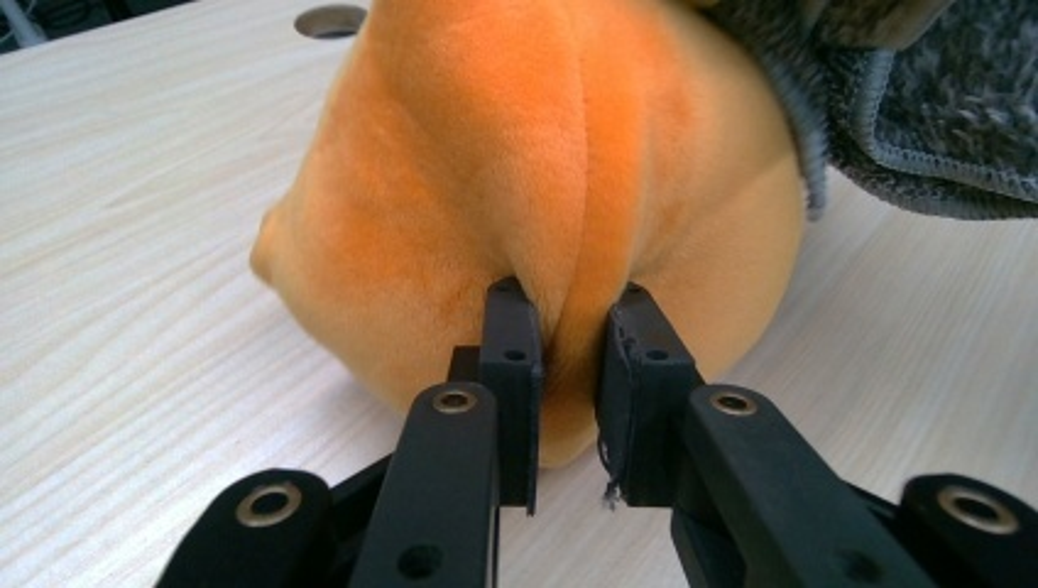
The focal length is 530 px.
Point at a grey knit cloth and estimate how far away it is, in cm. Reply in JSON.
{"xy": [902, 77], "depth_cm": 12.8}
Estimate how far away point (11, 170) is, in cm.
24.3
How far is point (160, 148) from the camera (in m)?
0.258
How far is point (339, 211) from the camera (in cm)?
12.7
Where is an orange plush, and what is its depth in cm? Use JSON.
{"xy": [552, 148], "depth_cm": 9.3}
